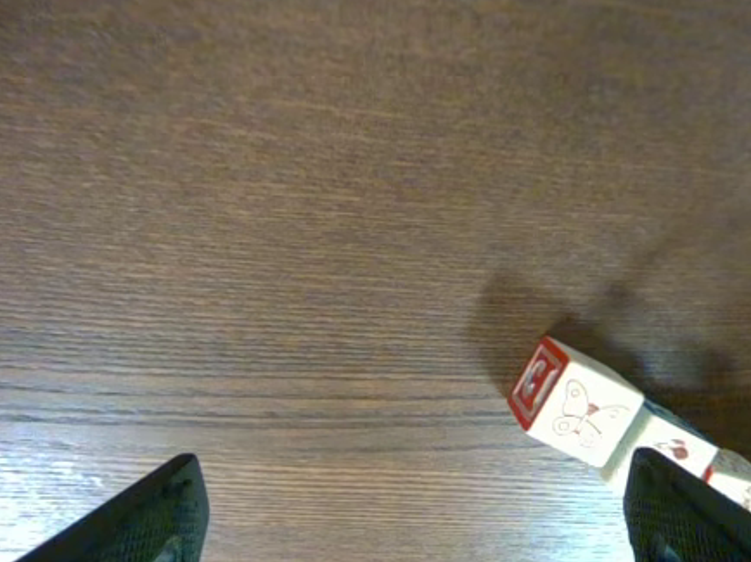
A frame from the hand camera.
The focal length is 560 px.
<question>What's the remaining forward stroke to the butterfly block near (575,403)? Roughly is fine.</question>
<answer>Looks like 79 mm.</answer>
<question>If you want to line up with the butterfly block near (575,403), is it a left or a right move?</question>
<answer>Right, I think.</answer>
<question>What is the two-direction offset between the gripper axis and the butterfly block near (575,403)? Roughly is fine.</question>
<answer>It's 52 mm right and 46 mm down in the gripper's frame.</answer>
